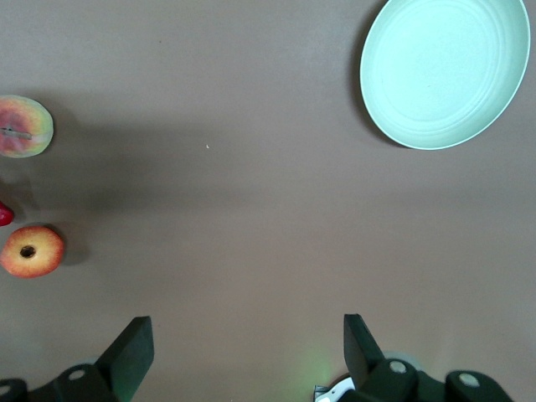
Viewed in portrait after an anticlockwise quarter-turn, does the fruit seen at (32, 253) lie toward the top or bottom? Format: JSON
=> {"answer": "bottom"}
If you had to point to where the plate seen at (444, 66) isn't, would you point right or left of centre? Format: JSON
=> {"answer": "left"}
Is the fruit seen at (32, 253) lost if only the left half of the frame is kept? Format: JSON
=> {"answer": "no"}
